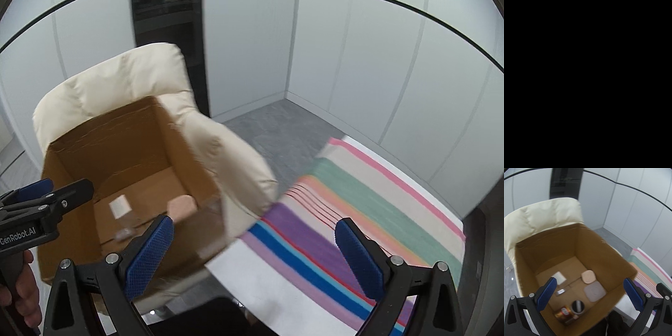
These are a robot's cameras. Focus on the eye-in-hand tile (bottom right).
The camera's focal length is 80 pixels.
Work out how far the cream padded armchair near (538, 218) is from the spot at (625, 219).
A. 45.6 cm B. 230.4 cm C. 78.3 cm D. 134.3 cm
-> D
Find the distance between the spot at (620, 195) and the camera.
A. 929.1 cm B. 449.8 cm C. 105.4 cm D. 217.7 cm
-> C
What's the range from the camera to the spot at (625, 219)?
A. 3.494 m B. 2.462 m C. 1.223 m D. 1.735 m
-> C
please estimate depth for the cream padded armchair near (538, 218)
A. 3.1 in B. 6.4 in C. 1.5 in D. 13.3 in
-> D
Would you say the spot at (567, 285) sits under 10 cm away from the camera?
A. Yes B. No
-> B
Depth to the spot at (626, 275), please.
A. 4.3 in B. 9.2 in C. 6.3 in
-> B
